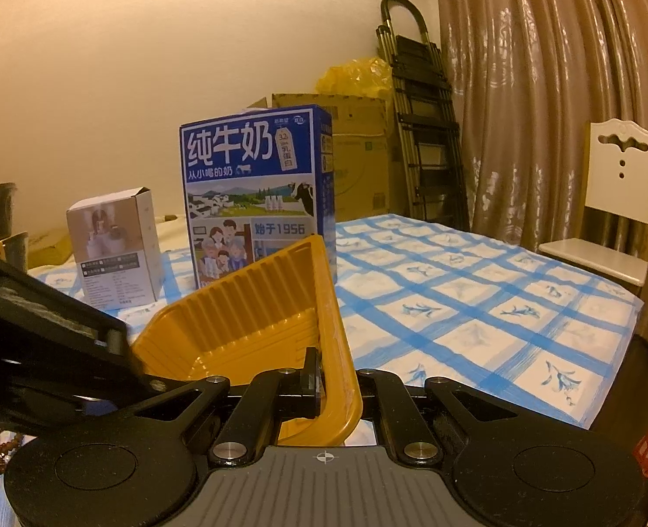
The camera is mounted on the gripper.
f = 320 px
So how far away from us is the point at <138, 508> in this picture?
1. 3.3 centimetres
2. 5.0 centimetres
1
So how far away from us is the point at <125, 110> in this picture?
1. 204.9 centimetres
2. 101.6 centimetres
2
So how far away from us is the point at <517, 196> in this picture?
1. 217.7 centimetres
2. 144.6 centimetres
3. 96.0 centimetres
2
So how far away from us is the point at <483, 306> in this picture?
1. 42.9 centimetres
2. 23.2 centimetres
1
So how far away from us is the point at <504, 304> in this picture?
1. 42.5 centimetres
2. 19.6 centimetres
1
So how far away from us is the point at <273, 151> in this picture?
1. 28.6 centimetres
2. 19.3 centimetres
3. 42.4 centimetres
3
